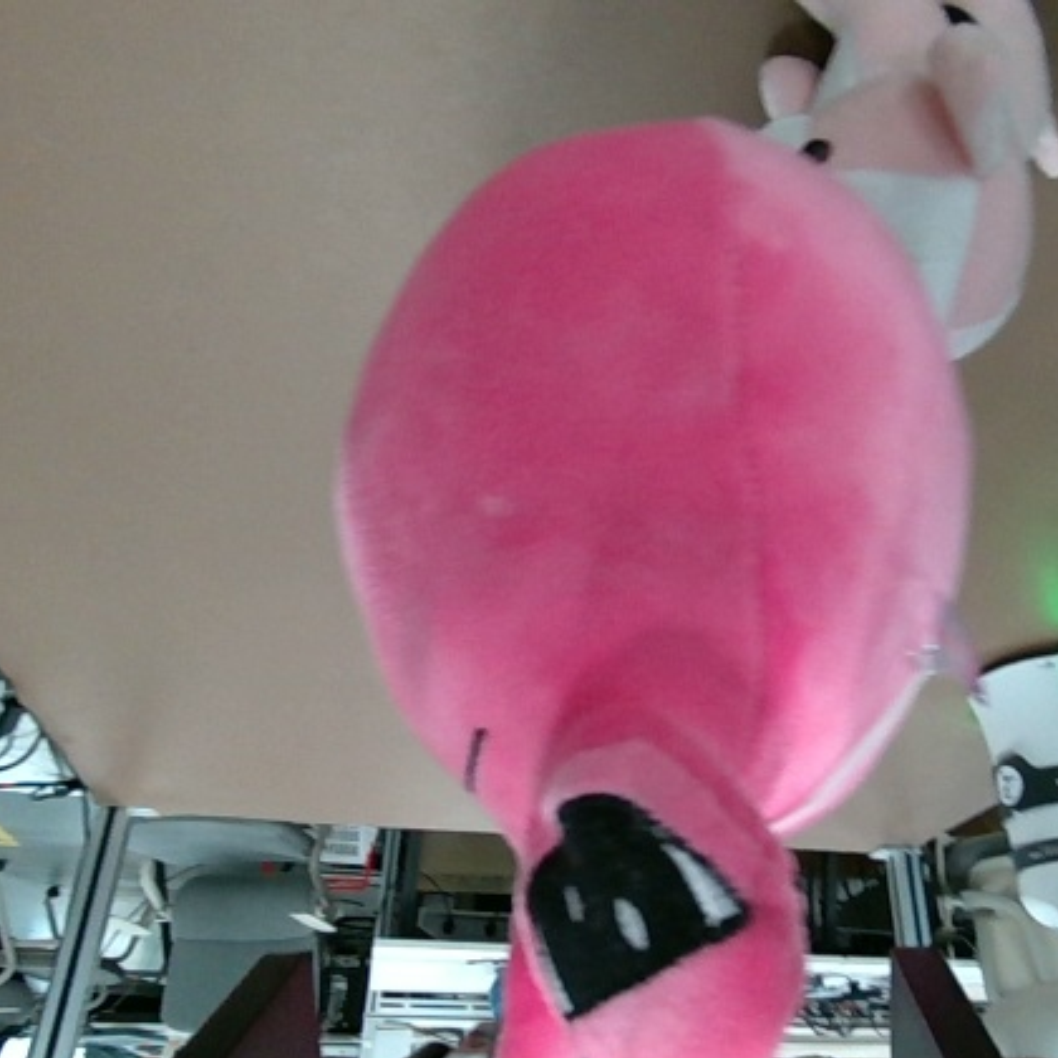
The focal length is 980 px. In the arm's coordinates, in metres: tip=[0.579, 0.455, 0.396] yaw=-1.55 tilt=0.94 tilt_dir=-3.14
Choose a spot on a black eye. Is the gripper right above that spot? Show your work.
Black eye: at (620, 920)
Spot straight below the gripper: (604, 953)
Offset right in the image ≈ 0.003 m
Offset up in the image ≈ 0.003 m
Image right, in the arm's axes = (cos(yaw), sin(yaw)) = (cos(-1.55), sin(-1.55)) = (0.021, -1.000)
Image up, in the arm's axes = (-sin(yaw), cos(yaw)) = (1.000, 0.021)
Move = offset right × image right + offset up × image up = 0.003 × (0.021, -1.000) + 0.003 × (1.000, 0.021) = (0.003, -0.003) m
Target = tip + move = (0.579, 0.455) + (0.003, -0.003) = (0.582, 0.452) m
Length of the move = √(0.003² + (-0.003)²) = 0.004 m
Lined up (within 0.02 m)? 0.004 < 0.02, so yes
